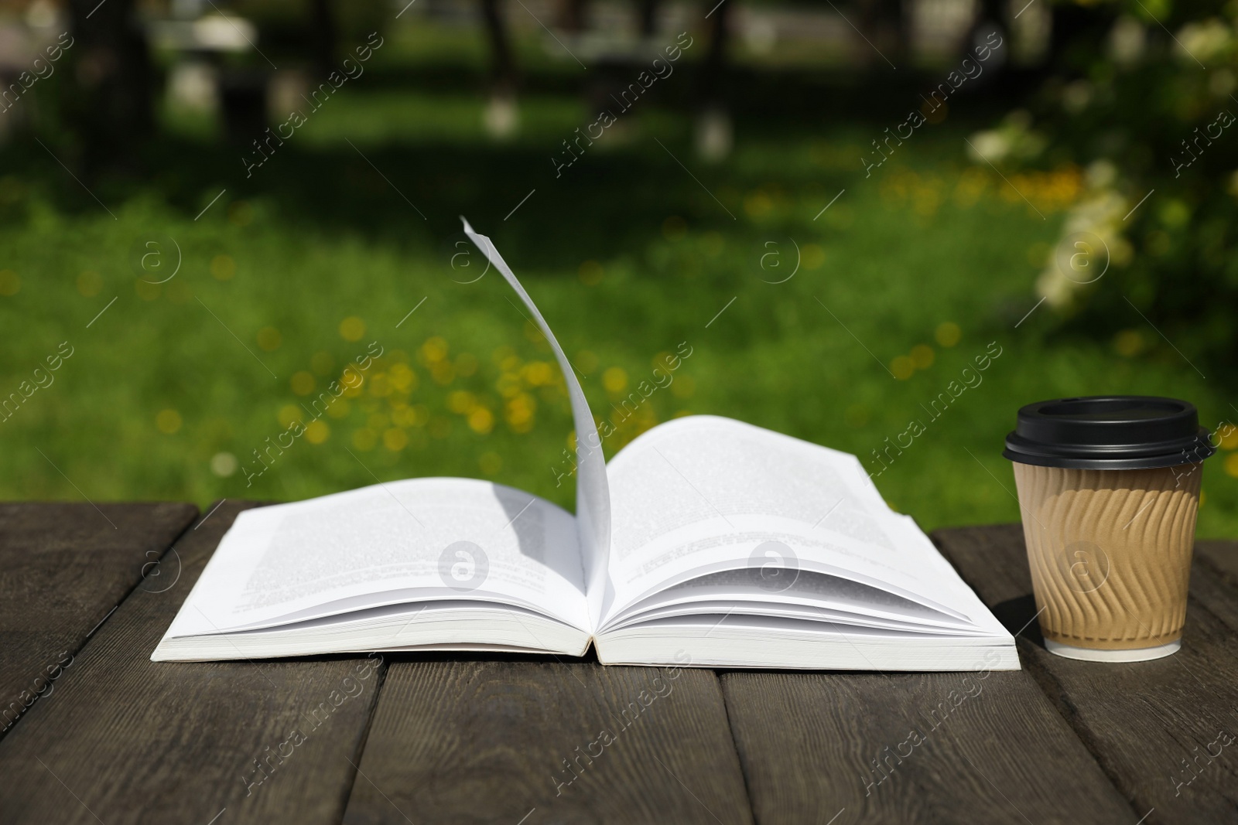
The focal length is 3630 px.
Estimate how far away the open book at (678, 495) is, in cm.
150.4
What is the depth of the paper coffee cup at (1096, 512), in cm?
149.1
